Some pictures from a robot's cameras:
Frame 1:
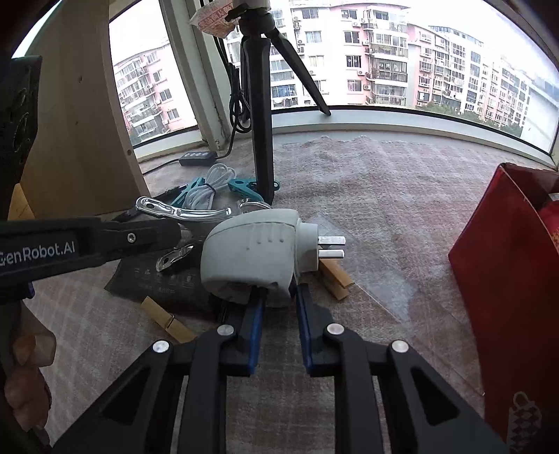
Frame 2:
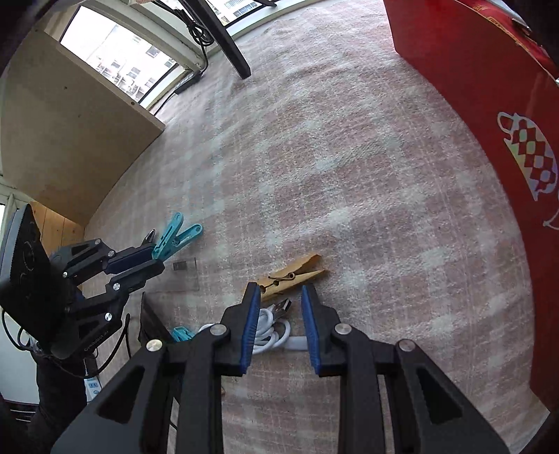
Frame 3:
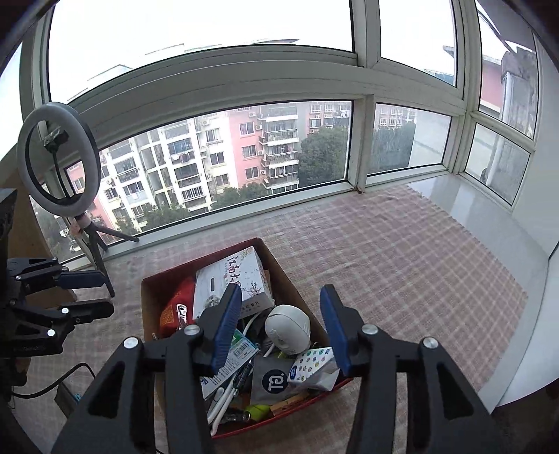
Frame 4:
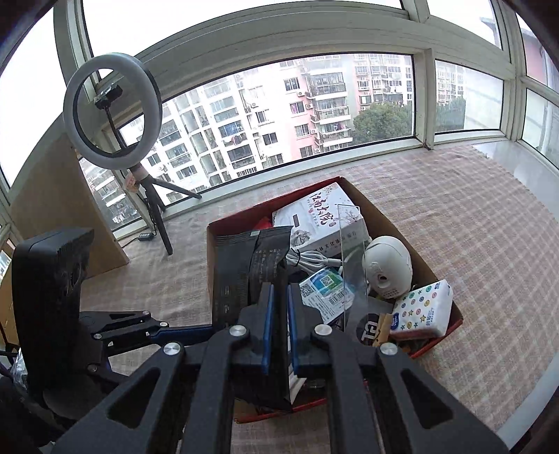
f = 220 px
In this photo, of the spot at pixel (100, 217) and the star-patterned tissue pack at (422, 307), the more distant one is the spot at pixel (100, 217).
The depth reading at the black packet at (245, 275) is 0.154 m.
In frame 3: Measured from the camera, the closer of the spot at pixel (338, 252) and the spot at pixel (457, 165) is the spot at pixel (338, 252).
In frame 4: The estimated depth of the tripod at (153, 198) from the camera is 0.427 m.
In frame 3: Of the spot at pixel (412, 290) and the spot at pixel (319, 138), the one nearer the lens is the spot at pixel (412, 290).
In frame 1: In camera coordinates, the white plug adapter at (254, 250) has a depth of 0.101 m.
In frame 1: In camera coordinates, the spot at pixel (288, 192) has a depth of 0.208 m.
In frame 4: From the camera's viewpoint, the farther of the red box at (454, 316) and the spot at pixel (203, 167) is the spot at pixel (203, 167).
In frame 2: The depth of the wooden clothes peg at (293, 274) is 0.126 m.
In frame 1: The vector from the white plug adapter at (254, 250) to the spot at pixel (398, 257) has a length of 0.110 m.
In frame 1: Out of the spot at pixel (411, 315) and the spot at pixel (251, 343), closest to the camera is the spot at pixel (251, 343).
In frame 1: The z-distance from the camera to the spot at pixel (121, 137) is 0.185 m.
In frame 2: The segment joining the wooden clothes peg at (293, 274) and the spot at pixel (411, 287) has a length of 0.070 m.
